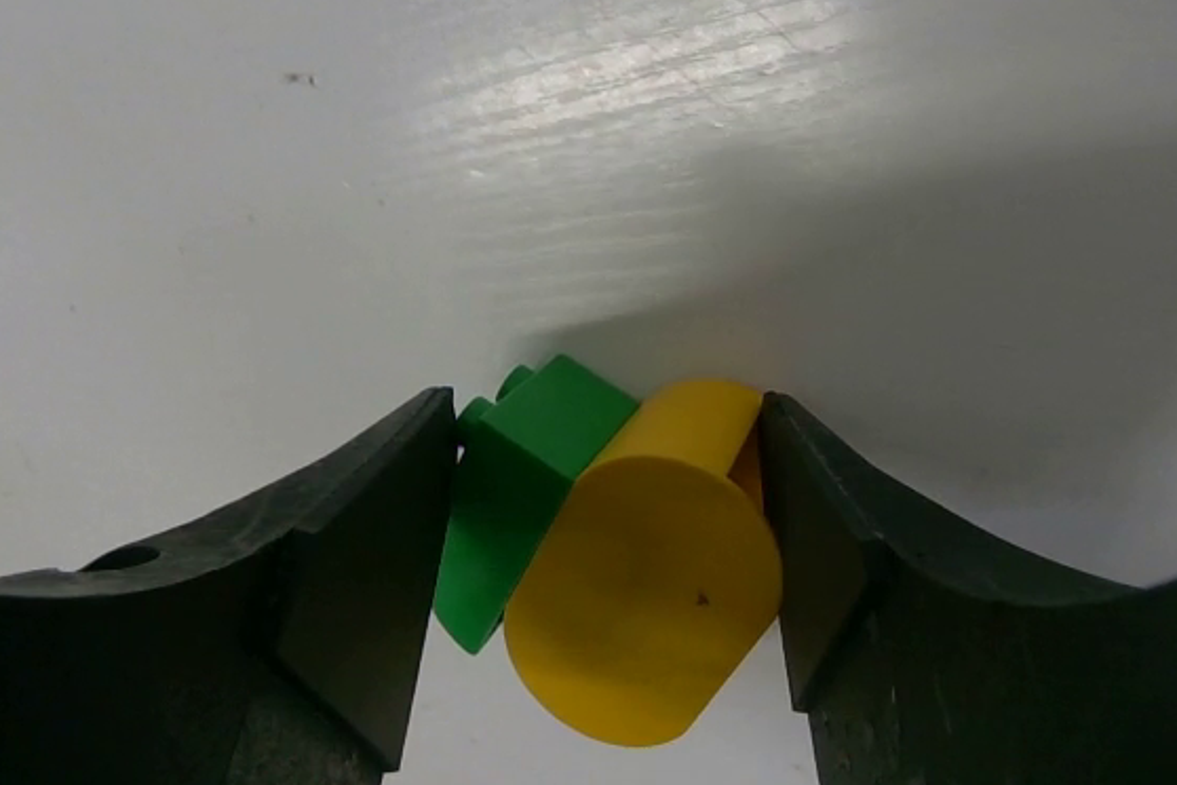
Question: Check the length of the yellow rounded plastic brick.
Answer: 5.8 cm

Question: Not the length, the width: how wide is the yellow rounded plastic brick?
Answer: 3.7 cm

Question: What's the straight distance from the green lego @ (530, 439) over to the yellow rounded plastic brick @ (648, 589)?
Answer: 3.2 cm

